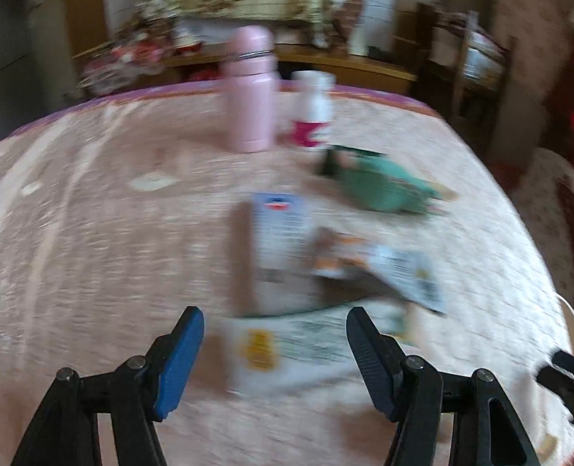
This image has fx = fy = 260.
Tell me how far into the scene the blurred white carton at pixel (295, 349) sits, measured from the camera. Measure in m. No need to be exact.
The blurred white carton at pixel (295, 349) sits about 0.14 m away.
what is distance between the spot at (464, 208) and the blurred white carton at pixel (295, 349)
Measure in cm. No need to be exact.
Best guess: 31 cm.
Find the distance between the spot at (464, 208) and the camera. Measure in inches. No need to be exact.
I'd say 12 in.
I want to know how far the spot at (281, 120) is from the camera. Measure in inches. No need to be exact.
Estimated at 16 in.
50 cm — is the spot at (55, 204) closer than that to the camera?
yes
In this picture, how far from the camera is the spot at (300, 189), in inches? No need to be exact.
About 12 in.
